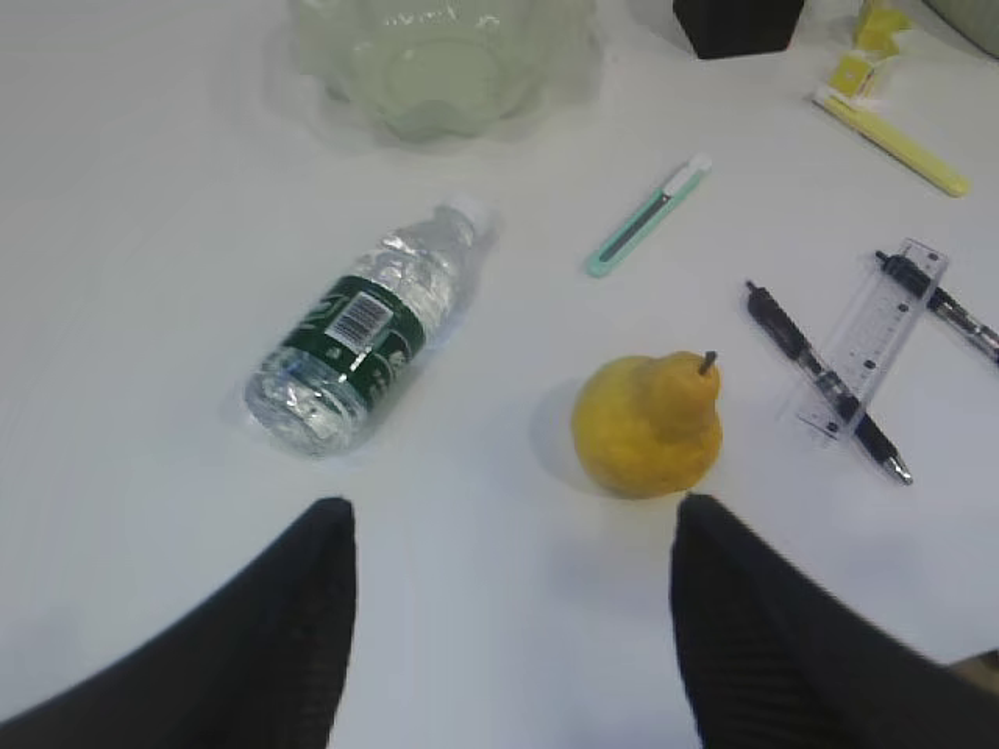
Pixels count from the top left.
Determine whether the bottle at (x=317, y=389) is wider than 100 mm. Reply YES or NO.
NO
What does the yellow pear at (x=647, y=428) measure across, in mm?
71 mm
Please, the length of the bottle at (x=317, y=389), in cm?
18.0 cm
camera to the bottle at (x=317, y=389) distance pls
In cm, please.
37.6 cm
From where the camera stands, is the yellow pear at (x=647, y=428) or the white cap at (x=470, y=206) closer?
the yellow pear
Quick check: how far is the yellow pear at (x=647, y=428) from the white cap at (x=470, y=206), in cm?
17.9 cm
